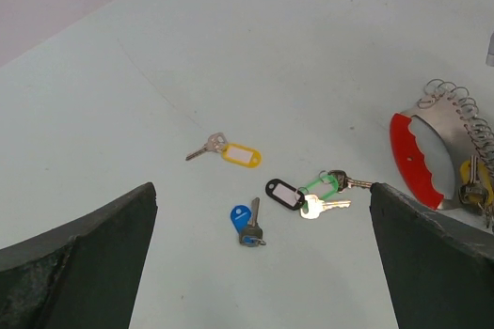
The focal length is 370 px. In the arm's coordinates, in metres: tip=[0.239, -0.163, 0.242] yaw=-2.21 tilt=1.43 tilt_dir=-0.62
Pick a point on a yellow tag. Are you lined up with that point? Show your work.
Yellow tag: at (242, 155)
Going straight down, the gripper lands at: (303, 293)
Error right in the picture ≈ -0.062 m
Error up in the picture ≈ 0.152 m
Picture right, in the arm's axes = (cos(yaw), sin(yaw)) = (cos(-2.21), sin(-2.21)) = (-0.597, -0.803)
Picture up, in the arm's axes = (-sin(yaw), cos(yaw)) = (0.803, -0.597)
Move = error right × picture right + error up × picture up = -0.062 × (-0.597, -0.803) + 0.152 × (0.803, -0.597) = (0.159, -0.041) m
Target = tip + move = (0.239, -0.163) + (0.159, -0.041) = (0.398, -0.204) m
Length of the move = √(0.159² + (-0.041)²) = 0.164 m
Lined up (within 0.02 m)? 0.164 ≥ 0.02, so no
